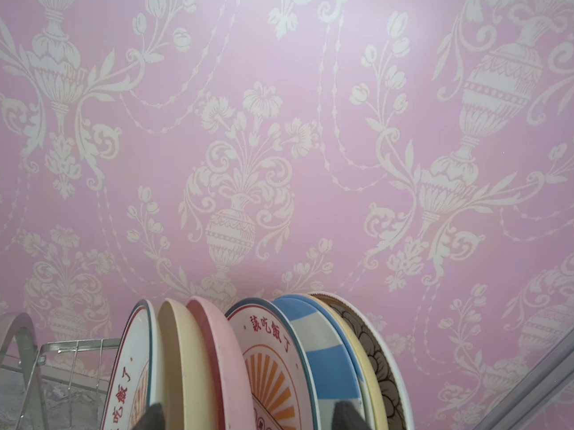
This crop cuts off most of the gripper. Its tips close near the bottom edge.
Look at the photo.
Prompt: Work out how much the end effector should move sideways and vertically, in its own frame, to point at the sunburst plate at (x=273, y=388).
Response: To line the gripper up with the sunburst plate at (x=273, y=388) in its own frame, it should move 0.9 inches right and 4.9 inches down.

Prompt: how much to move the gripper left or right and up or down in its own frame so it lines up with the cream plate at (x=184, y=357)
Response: To line the gripper up with the cream plate at (x=184, y=357) in its own frame, it should move 1.5 inches left and 1.8 inches down.

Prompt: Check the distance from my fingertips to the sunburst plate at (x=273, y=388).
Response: The fingertips are 6.7 inches from the sunburst plate at (x=273, y=388).

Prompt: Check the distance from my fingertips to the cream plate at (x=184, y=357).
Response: The fingertips are 3.6 inches from the cream plate at (x=184, y=357).

